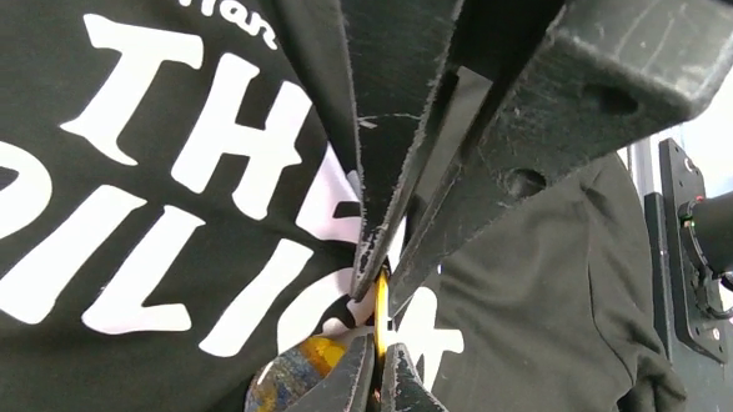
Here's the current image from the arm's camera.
In a horizontally flipped print of this photo, which half, right or left, should you tell a friend to check for the lettering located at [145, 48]?
Answer:
Right
If a hand at the photo's centre retreats from the lettering, does it go left or right?
Answer:
Right
